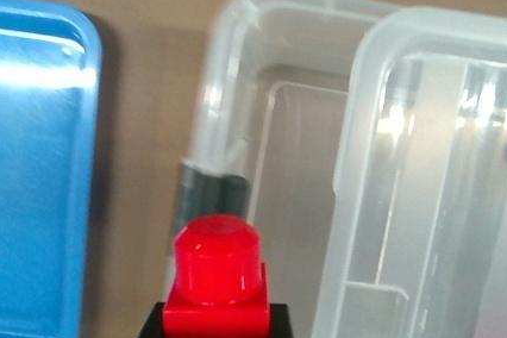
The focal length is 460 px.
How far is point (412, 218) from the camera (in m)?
0.299
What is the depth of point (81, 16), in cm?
36.9
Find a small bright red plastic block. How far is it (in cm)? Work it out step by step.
Position in the image: (217, 306)
Edge pixels: (163, 315), (269, 315)
Size in the image = 269 - 163 = 106 px
Actual size ≈ 3.0 cm
Distance = focal length · actual size / size in the image = 460 · 3.0 / 106 = 13.0 cm
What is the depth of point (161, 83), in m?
0.406
